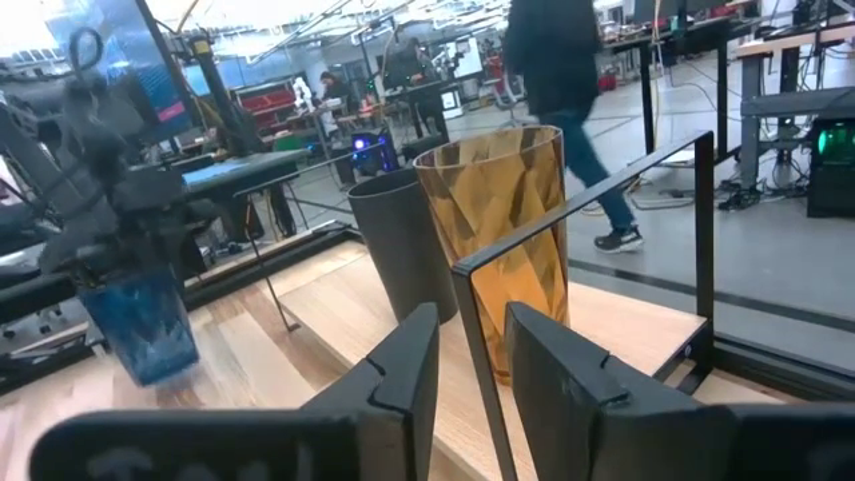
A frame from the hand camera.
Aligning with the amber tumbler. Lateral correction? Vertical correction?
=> 0.022 m to the right / 0.008 m up
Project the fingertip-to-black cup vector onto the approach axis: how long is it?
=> 0.235 m
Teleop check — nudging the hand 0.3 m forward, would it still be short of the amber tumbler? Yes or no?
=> no
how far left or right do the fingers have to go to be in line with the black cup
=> 0.043 m to the left
